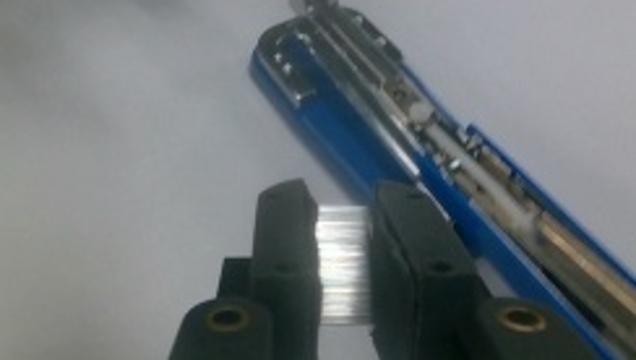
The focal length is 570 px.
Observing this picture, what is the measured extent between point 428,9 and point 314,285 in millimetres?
240

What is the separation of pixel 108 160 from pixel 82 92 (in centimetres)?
4.5

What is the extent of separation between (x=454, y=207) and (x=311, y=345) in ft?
0.380

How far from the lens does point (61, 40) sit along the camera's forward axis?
0.274m

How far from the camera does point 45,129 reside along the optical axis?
238mm

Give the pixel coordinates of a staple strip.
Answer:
[342,259]

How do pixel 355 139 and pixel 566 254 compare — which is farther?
pixel 355 139

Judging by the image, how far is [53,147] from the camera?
0.232 metres

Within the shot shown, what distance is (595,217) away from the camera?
0.698 feet

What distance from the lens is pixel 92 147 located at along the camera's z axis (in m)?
0.232

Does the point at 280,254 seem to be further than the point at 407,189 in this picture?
No

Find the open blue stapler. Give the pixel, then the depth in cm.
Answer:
[467,173], 18.5 cm

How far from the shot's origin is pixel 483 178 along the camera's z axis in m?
0.183

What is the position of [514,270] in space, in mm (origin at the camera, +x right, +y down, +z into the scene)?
(57, 26, 168)

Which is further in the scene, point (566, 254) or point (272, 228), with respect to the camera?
point (566, 254)

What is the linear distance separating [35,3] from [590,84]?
0.276 m

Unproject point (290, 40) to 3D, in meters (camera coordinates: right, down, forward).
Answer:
(-0.012, -0.059, 0.243)

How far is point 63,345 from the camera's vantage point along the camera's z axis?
0.180 metres

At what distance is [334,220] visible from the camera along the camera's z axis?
0.320 feet
